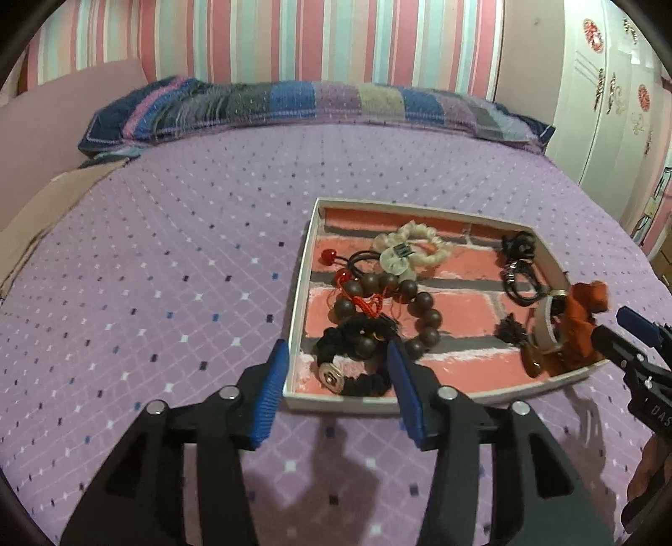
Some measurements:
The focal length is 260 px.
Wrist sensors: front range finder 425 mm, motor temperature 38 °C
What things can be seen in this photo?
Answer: A bed with a folded plaid blanket, a shallow tray of bracelets and hair ties, black gripper fingers, striped curtains and a pale cabinet.
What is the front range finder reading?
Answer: The front range finder reads 425 mm.
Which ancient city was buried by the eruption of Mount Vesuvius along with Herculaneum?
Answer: Pompeii
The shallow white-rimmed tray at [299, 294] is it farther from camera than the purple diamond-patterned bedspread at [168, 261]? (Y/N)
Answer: N
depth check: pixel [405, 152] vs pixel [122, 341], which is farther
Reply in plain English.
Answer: In this photo, of pixel [405, 152] and pixel [122, 341], the more distant one is pixel [405, 152].
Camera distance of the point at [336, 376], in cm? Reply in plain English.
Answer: Measured from the camera, the point at [336, 376] is 17.0 cm away.
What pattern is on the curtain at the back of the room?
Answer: Vertical stripes
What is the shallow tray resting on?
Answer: The purple bedspread
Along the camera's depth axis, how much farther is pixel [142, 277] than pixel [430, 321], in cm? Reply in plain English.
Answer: The offset in depth of pixel [142, 277] relative to pixel [430, 321] is 4.3 cm.
